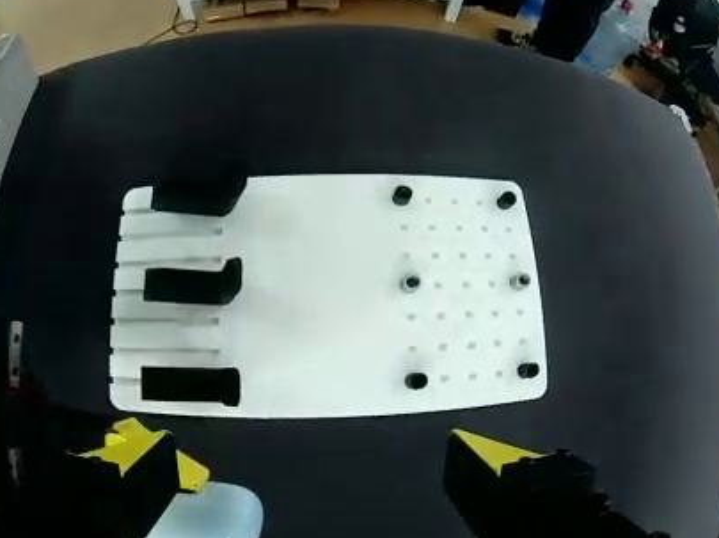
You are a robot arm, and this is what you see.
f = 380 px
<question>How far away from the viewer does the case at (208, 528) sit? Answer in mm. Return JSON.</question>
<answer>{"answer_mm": 94}</answer>
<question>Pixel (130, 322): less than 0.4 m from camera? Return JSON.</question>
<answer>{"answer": true}</answer>
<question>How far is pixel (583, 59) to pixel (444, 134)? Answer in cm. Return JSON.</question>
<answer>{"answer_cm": 169.9}</answer>
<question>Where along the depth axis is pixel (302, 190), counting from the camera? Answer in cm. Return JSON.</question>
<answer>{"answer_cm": 24.7}</answer>
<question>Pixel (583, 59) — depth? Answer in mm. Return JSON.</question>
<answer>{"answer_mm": 1327}</answer>
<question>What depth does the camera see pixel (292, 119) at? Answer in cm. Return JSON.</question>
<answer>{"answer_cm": 27.1}</answer>
